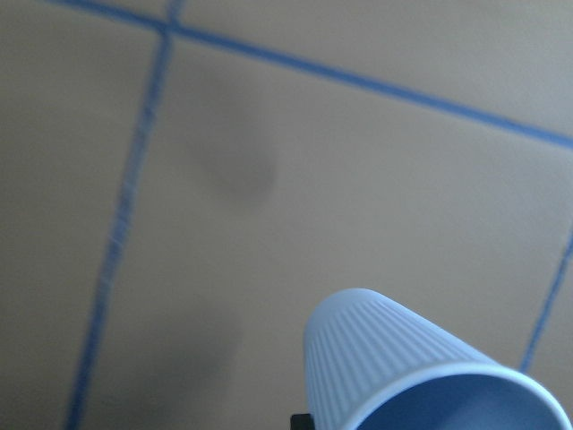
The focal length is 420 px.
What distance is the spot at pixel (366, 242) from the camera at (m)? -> 0.369 m.
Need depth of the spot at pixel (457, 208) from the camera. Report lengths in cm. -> 37.2 cm.
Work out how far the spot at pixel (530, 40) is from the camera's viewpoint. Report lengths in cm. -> 35.5 cm.
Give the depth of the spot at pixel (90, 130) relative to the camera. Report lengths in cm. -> 33.2 cm.
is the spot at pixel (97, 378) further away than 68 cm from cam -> No.
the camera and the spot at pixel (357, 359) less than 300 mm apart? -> Yes.
